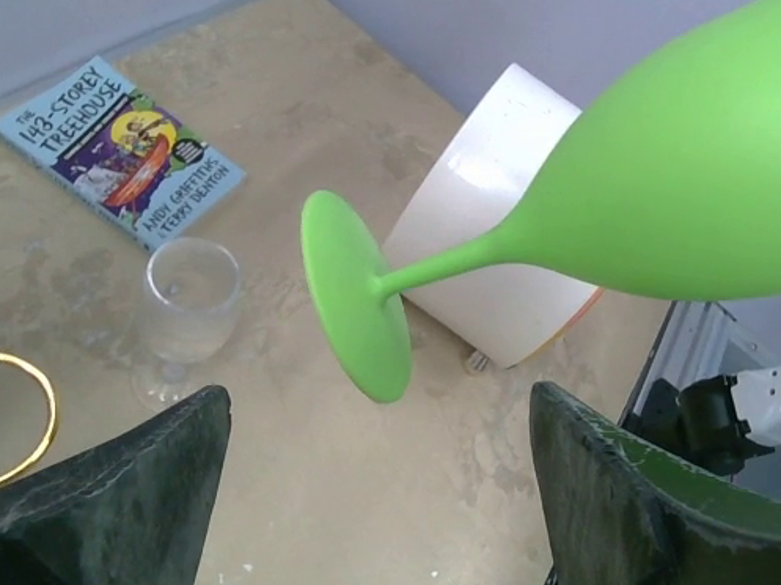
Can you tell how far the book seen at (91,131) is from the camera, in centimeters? 59.9
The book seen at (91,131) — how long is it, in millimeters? 198
